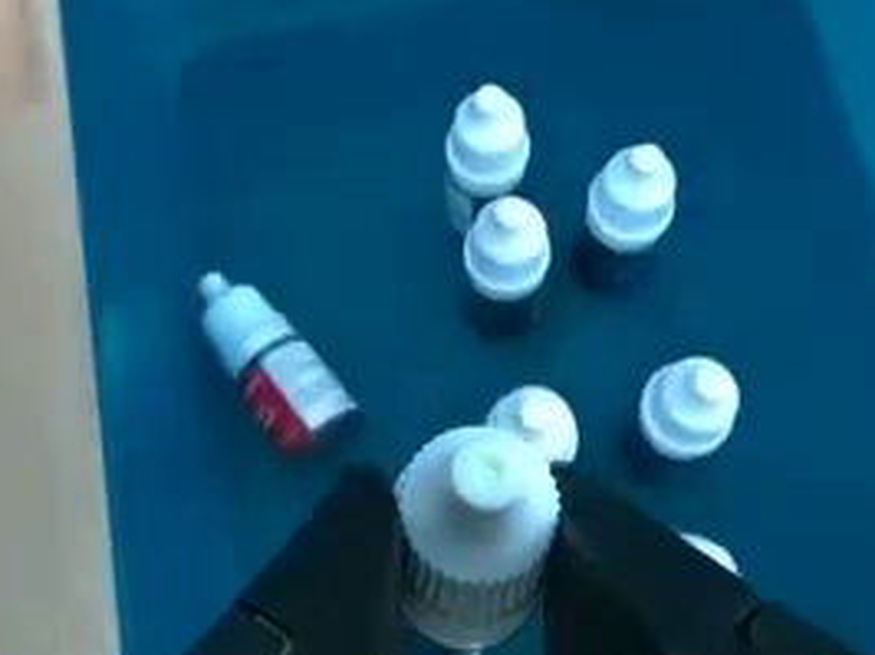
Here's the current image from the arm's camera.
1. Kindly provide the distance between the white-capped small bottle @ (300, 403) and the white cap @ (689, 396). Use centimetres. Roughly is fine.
8 cm
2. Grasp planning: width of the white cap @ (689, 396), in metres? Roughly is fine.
0.02 m
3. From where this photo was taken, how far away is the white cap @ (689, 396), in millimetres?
200 mm
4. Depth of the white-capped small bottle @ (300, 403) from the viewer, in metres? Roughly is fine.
0.22 m
